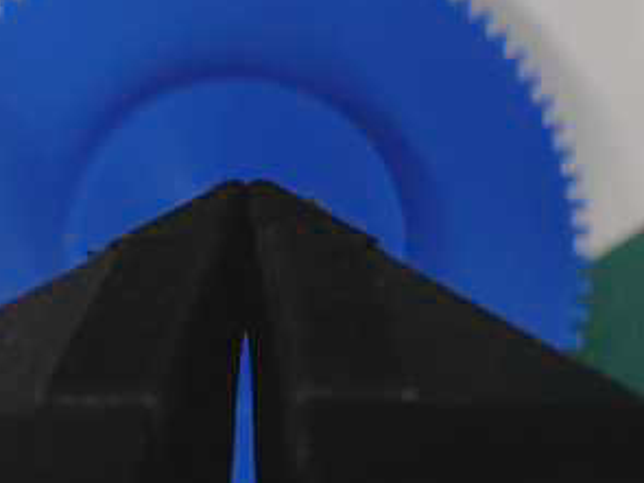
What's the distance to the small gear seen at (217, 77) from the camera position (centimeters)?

25.7 cm or so.

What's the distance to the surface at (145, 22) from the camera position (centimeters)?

25.5 cm or so.

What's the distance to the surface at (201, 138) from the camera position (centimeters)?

25.7 cm or so.

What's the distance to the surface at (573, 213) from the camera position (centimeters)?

25.5 cm or so.

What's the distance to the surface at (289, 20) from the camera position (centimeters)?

25.6 cm or so.

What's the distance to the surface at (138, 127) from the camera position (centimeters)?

25.7 cm or so.

